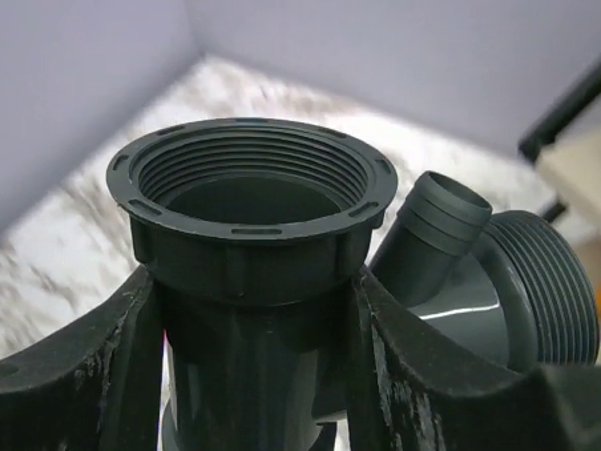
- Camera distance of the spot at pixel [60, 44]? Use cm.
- About 71.8 cm.
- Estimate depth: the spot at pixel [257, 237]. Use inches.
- About 3.9 in.
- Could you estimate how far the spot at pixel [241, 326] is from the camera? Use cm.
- About 11.7 cm.
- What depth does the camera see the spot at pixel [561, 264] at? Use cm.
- About 15.7 cm.
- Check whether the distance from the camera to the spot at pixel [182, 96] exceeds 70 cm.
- Yes.
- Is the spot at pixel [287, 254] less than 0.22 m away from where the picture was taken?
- Yes.
